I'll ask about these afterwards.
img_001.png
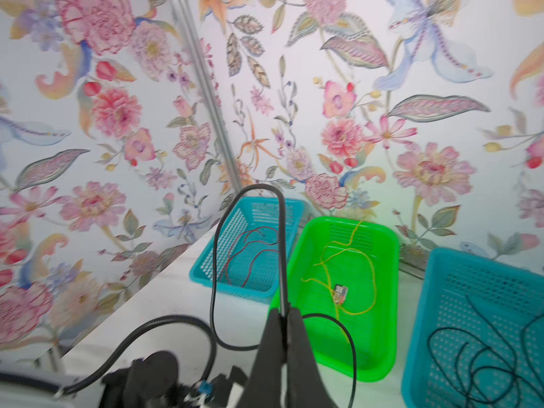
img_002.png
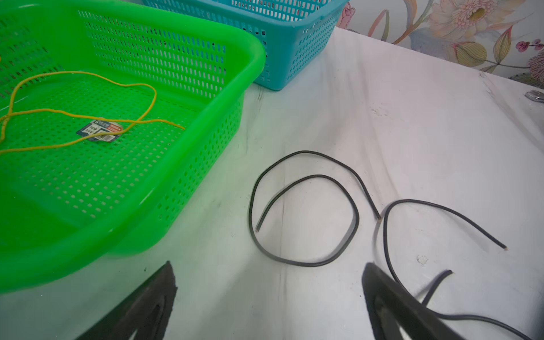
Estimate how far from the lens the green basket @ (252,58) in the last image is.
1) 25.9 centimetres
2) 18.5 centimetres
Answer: 2
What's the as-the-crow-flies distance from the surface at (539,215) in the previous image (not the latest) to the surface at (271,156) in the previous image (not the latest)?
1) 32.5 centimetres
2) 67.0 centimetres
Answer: 2
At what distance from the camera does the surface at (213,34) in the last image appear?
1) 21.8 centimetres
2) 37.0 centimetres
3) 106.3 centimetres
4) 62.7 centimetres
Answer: 1
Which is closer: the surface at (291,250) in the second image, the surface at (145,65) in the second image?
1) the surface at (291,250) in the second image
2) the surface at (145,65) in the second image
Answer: 1
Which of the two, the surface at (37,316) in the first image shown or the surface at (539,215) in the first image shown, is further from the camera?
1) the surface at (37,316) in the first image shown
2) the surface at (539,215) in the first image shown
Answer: 1
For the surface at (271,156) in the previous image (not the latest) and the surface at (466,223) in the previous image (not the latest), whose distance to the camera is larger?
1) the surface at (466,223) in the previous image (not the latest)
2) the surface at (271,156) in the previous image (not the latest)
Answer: 2
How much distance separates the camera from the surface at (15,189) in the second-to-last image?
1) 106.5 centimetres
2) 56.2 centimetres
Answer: 2
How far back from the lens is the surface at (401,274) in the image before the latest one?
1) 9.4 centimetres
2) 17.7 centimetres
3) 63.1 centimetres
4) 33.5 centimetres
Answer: 3
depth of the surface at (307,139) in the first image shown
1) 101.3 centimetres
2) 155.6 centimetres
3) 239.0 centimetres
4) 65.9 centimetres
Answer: 4
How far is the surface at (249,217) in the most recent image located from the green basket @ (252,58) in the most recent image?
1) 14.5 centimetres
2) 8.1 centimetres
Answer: 1
